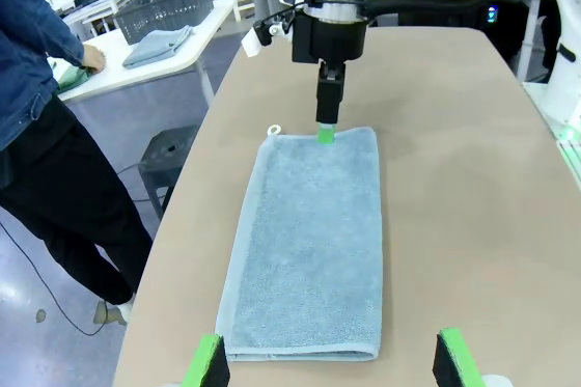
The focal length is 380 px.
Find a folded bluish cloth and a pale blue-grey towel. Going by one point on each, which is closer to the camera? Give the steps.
Folded bluish cloth: at (157, 47), depth ≈ 84.6 cm
Pale blue-grey towel: at (306, 243), depth ≈ 44.5 cm
Depths: 44.5 < 84.6
Closer: pale blue-grey towel
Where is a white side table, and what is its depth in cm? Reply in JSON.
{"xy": [209, 29], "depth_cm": 98.3}
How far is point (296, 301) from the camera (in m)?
0.400
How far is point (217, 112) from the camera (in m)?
0.653
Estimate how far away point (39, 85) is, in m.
0.590
